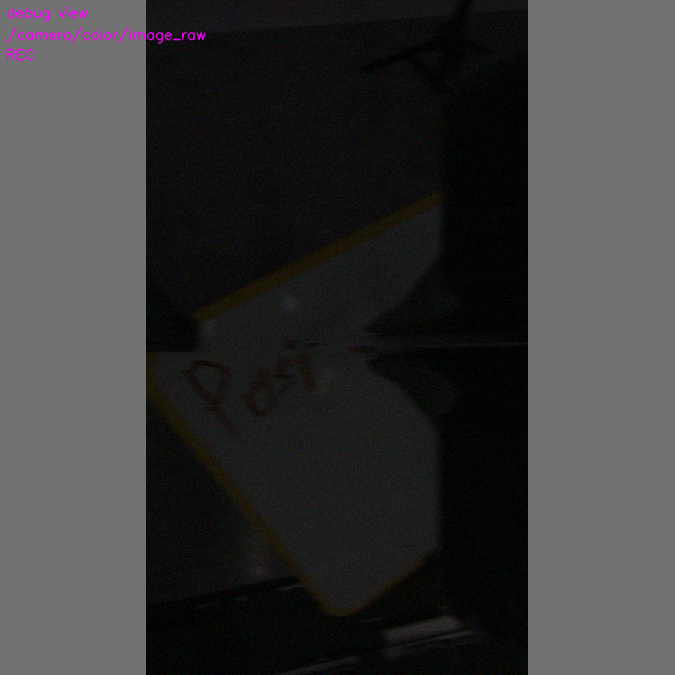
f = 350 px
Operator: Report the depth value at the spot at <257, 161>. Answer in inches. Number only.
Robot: 17.1
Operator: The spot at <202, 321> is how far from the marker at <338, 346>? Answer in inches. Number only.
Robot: 2.6
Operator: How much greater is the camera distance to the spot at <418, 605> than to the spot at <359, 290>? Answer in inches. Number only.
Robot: 4.7
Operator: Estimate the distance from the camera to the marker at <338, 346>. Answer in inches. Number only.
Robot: 6.2
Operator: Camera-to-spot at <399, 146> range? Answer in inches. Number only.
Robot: 17.8
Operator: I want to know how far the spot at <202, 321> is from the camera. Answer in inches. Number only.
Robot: 6.3
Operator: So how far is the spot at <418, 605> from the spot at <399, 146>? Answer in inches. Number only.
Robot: 20.3
